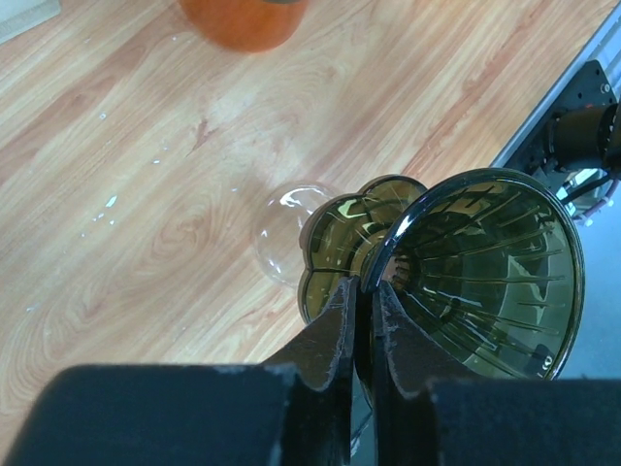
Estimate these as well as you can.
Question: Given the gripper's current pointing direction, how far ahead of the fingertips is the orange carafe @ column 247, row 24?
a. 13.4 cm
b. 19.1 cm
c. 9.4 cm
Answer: b

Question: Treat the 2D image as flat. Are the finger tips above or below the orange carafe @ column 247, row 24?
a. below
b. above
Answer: a

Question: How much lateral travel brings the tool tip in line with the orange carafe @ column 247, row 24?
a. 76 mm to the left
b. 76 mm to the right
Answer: a

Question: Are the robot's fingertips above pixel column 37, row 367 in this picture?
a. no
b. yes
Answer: b

